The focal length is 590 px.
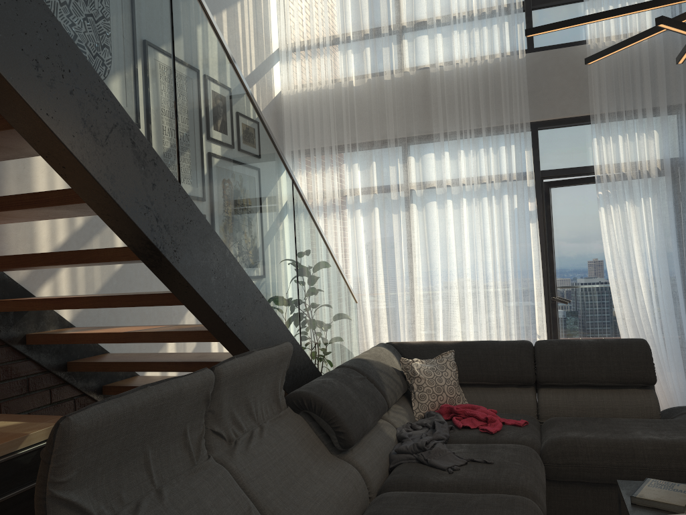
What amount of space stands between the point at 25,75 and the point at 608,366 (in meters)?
3.22

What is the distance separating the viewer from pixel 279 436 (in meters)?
2.24

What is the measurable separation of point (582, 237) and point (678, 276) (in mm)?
901

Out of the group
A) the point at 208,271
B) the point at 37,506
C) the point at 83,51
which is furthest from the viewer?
the point at 208,271

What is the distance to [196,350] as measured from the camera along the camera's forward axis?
4.26 metres

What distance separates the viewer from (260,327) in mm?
2556

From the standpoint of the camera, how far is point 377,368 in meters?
3.30

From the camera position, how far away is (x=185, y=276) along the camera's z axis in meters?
2.03

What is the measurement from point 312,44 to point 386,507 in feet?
15.2

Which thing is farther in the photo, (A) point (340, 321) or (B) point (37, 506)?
(A) point (340, 321)

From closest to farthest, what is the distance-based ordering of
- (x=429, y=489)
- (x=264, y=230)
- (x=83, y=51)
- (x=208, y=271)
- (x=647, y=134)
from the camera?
(x=83, y=51) < (x=208, y=271) < (x=429, y=489) < (x=264, y=230) < (x=647, y=134)

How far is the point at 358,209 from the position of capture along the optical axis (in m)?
5.69

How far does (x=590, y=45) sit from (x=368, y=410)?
3854 millimetres

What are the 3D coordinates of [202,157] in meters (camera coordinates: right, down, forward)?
(-0.53, -0.38, 2.26)

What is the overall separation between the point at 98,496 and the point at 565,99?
4932mm

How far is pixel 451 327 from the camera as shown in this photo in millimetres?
5432

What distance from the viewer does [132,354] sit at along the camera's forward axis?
3.24 metres

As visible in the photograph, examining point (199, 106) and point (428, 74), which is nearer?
point (199, 106)

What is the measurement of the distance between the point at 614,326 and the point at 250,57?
4.05m

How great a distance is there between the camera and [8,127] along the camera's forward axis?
1572mm

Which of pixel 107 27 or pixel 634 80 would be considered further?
pixel 634 80

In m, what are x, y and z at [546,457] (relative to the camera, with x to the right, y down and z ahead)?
(0.97, 0.95, 2.82)

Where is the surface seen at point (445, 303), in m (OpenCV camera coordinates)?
(0.92, 0.41, 5.34)
